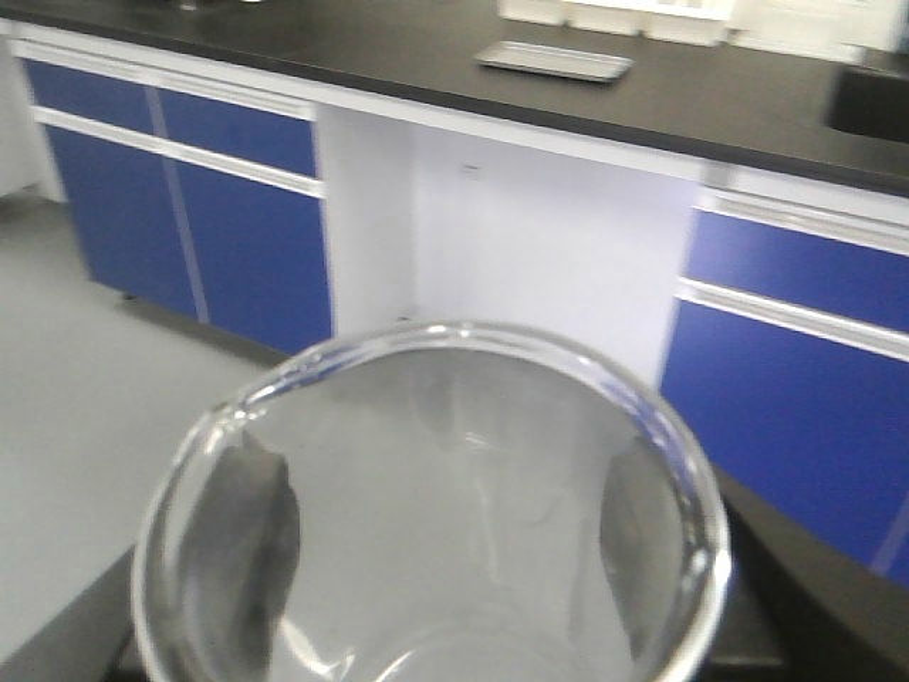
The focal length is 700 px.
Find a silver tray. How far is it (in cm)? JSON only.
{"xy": [563, 63], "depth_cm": 122.3}
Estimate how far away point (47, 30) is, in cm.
148.8
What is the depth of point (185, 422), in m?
1.529
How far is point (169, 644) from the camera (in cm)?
7.6
